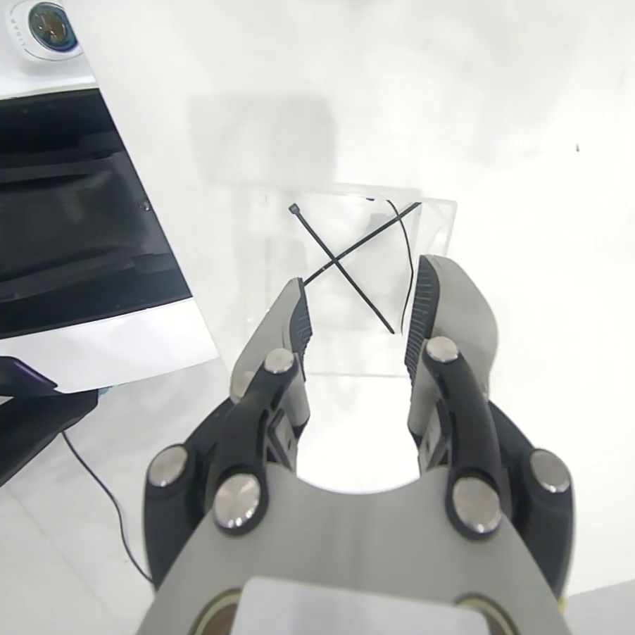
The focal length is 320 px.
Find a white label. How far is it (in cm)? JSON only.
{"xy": [290, 627], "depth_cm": 4.4}
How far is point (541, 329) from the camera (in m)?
0.212
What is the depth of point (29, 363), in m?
0.521
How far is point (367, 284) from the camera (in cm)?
19.0
